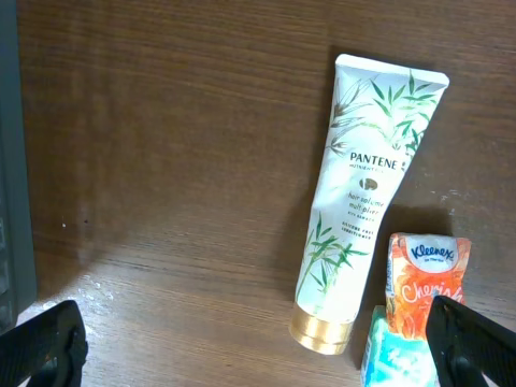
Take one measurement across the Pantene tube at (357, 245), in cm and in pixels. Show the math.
Physical size ≈ 21.2 cm
Edge pixels: (336, 352), (393, 65)
Size in pixels = √((393 - 336)² + (352 - 65)²) = 293 px
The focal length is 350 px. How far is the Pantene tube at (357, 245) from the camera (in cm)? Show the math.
Distance from the camera = focal length × physical size / size in pixels = 350 × 21.2 / 293 = 25.3 cm
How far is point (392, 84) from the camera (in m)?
0.235
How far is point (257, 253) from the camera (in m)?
0.298
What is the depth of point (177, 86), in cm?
27.1
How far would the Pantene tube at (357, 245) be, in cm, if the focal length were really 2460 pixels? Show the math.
Distance from the camera = focal length × physical size / size in pixels = 2460 × 21.2 / 293 = 178.0 cm
